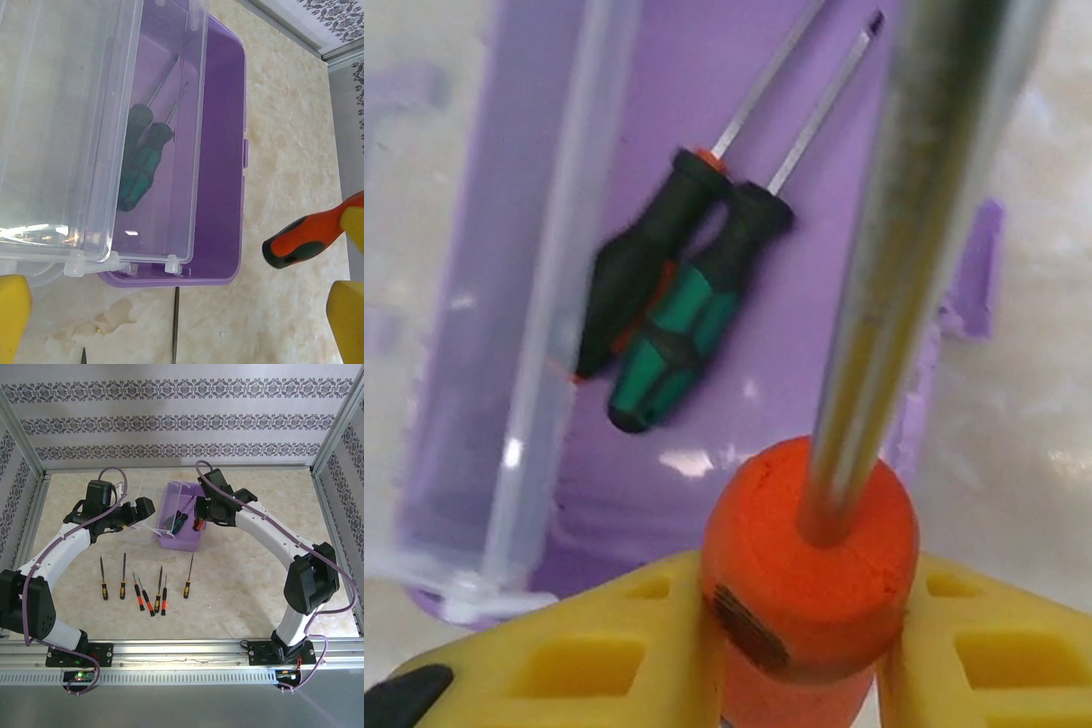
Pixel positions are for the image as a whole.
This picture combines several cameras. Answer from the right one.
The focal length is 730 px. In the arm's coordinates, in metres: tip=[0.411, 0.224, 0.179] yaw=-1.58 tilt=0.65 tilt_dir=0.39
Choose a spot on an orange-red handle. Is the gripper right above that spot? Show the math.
Orange-red handle: at (808, 557)
Spot straight below the gripper: (797, 589)
Offset right in the picture ≈ 0.008 m
Offset up in the picture ≈ 0.008 m
Picture right, in the arm's axes = (cos(yaw), sin(yaw)) = (cos(-1.58), sin(-1.58)) = (-0.009, -1.000)
Picture up, in the arm's axes = (-sin(yaw), cos(yaw)) = (1.000, -0.009)
Move = offset right * picture right + offset up * picture up = 0.008 * (-0.009, -1.000) + 0.008 * (1.000, -0.009) = (0.008, -0.008) m
Target = tip + move = (0.411, 0.224) + (0.008, -0.008) = (0.419, 0.216) m
Length of the move = sqrt(0.008^2 + (-0.008)^2) = 0.011 m
Lined up (within 0.02 m)? 0.011 < 0.02, so yes
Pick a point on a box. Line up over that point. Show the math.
Box: at (756, 49)
Spot straight below the gripper: (797, 589)
Offset right in the picture ≈ -0.062 m
Offset up in the picture ≈ 0.167 m
Picture right, in the arm's axes = (cos(yaw), sin(yaw)) = (cos(-1.58), sin(-1.58)) = (-0.009, -1.000)
Picture up, in the arm's axes = (-sin(yaw), cos(yaw)) = (1.000, -0.009)
Move = offset right * picture right + offset up * picture up = -0.062 * (-0.009, -1.000) + 0.167 * (1.000, -0.009) = (0.168, 0.060) m
Target = tip + move = (0.411, 0.224) + (0.168, 0.060) = (0.579, 0.284) m
Length of the move = sqrt(0.168^2 + 0.060^2) = 0.178 m
Lined up before the move (within 0.02 m)? 0.178 >= 0.02, so no
